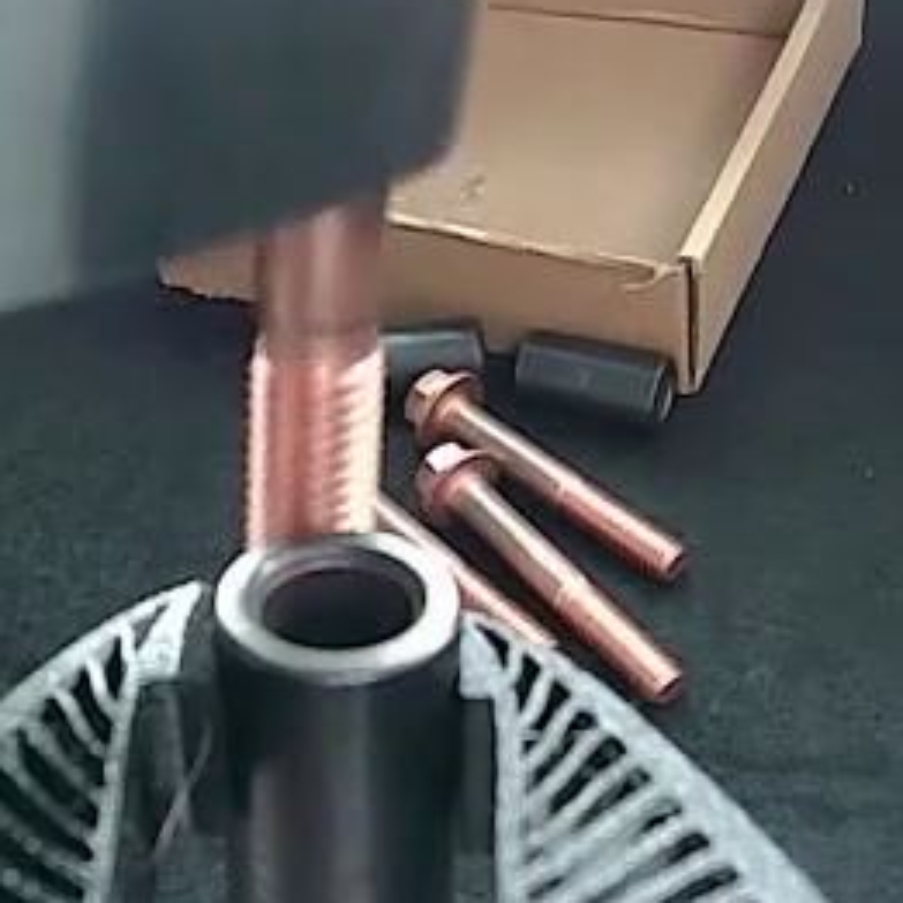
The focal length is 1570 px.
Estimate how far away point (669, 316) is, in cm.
37.1
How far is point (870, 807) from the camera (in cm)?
30.3
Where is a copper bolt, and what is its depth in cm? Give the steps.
Location: (458, 482)
Edges: (427, 454), (679, 675)
Apparent size = sqrt((679 - 427)**2 + (675 - 454)**2) = 335 px
Physical size ~ 7.6 cm
Depth = focal length * physical size / apparent size = 1570 * 7.6 / 335 = 35.6 cm
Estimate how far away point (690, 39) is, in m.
0.486
